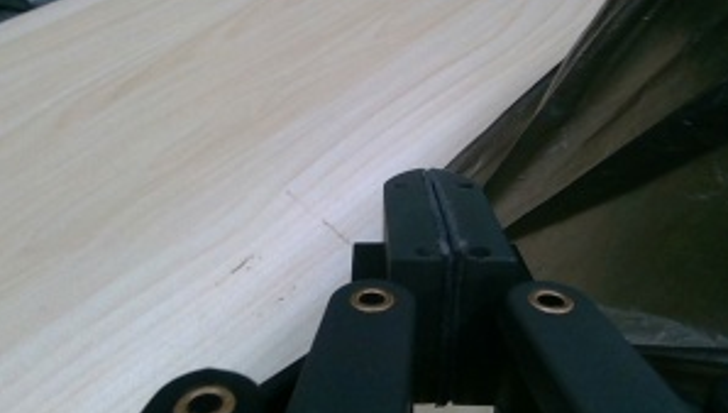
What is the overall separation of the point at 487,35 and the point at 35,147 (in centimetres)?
28.1

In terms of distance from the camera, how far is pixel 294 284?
0.245m

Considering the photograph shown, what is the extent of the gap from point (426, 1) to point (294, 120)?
0.146 metres

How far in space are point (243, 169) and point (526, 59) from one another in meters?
0.193

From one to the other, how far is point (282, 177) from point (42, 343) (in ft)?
0.420

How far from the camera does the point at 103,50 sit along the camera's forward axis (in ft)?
1.110

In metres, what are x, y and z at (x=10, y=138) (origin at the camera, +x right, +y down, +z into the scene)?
(-0.194, -0.038, 0.296)

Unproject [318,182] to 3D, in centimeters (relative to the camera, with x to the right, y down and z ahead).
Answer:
(-2.3, -1.3, 27.8)

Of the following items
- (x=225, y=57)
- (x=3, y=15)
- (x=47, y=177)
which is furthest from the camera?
(x=3, y=15)

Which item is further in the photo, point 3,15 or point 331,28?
point 3,15

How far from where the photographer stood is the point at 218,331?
232mm

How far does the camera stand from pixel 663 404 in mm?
54

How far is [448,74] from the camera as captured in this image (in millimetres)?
328

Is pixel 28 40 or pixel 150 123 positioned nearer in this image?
pixel 150 123

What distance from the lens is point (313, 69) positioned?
329mm

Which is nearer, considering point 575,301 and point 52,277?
point 575,301

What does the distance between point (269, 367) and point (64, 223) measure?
128mm

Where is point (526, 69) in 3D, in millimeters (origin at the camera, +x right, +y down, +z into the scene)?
(104, -87, 330)

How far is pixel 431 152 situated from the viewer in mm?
291

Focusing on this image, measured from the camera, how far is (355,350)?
63mm

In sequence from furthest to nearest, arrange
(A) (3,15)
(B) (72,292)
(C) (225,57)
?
(A) (3,15)
(C) (225,57)
(B) (72,292)

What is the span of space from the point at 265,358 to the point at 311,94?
159 mm

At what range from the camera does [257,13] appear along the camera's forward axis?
36.3cm
